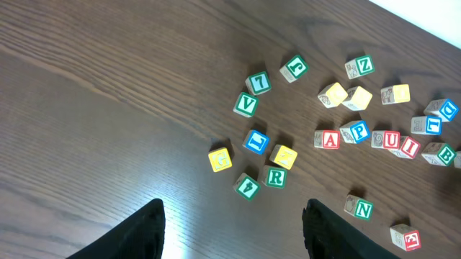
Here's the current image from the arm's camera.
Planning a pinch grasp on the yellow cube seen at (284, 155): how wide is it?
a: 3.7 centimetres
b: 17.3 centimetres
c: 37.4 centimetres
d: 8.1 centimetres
a
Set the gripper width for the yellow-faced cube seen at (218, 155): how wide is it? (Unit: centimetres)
3.0 centimetres
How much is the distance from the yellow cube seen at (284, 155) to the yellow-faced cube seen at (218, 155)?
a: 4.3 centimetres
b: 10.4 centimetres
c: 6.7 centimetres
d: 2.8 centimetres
b
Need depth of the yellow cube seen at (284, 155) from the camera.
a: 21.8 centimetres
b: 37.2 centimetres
b
